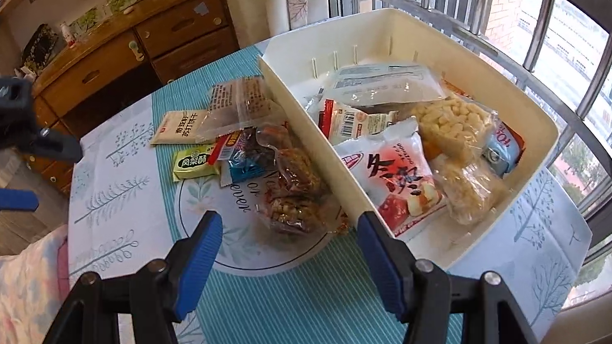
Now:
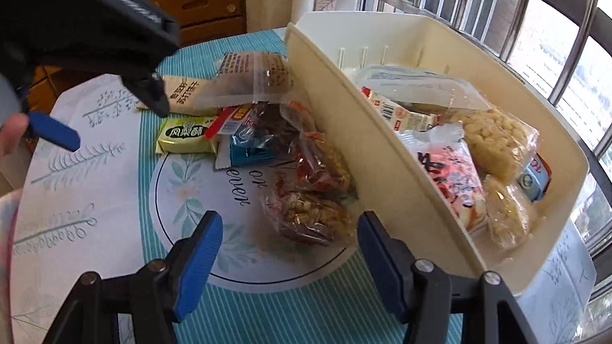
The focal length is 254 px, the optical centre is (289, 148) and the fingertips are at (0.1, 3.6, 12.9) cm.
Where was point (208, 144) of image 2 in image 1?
[212, 168]
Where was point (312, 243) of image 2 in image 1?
[296, 234]
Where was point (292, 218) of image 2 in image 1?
[276, 219]
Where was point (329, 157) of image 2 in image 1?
[300, 168]
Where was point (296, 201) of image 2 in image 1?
[277, 206]
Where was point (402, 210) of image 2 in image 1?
[358, 204]
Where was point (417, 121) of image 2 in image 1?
[376, 121]
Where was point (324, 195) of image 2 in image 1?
[301, 197]
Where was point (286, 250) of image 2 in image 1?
[282, 241]
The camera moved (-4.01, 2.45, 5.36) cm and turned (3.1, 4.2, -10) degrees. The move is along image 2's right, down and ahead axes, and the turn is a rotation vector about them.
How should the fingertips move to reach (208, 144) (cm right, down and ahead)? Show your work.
Match in image 1: (212, 168)
Lens distortion: small
Corrected for the turn = (212, 168) rotated by (-3.1, -4.2, 10) degrees = (187, 167)
Shift in y = 167 - 144 = 23 px
Pixels from centre = 167 - 148 = 19 px
Depth = (focal length * move down - pixels from centre * move ahead) / shift = (254 * 2.45 - 19 * 5.36) / 23 = (622.3 - 101.84) / 23 = 520.46 / 23 = 22.6 cm
Right of the camera: about -7.5 cm
Down from the camera: about -0.4 cm
From the fingertips = (right, down, depth) - fingertips = (-7.5, -0.4, 22.6) - (0.1, 3.6, 12.9) = (-7.6, -4.0, 9.7) cm
Would the fingertips close on that exact spot? no
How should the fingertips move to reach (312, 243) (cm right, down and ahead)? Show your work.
Match in image 1: (296, 234)
Lens distortion: small
Corrected for the turn = (296, 234) rotated by (-3.1, -4.2, 10) degrees = (261, 248)
Shift in x = 261 - 312 = -51 px
Pixels from centre = 261 - 289 = -28 px
Depth = (focal length * move right - pixels from centre * move ahead) / shift = (254 * (-4.01) - (-28) * 5.36) / (-51) = (-1018.54 - (-150.08)) / (-51) = -868.46 / (-51) = 17.0 cm
Right of the camera: about 1.6 cm
Down from the camera: about 6.7 cm
From the fingertips = (right, down, depth) - fingertips = (1.6, 6.7, 17.0) - (0.1, 3.6, 12.9) = (1.5, 3.1, 4.1) cm
Would the fingertips close on that exact spot? no
